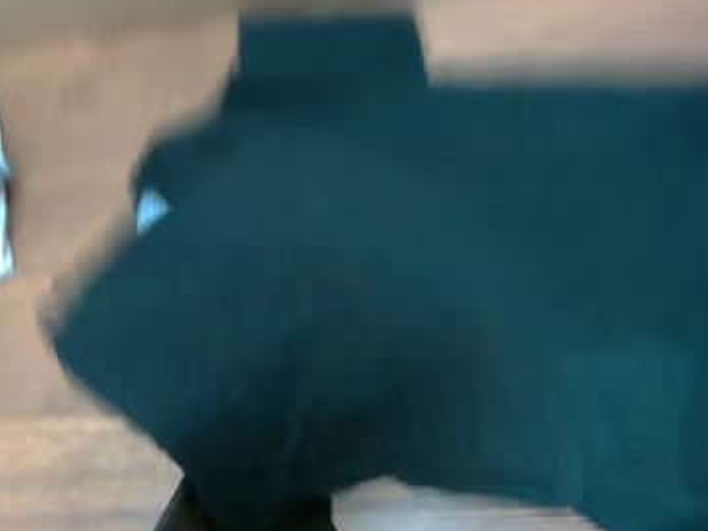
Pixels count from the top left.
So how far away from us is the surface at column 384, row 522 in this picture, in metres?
Approximately 0.483 metres.

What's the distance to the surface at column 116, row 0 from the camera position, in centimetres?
It's about 56.3 centimetres away.

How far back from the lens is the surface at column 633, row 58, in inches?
Around 23.6 inches.

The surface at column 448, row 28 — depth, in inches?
I'd say 24.0 inches.

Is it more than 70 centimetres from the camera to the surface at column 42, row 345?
no

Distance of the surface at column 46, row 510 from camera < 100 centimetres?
yes

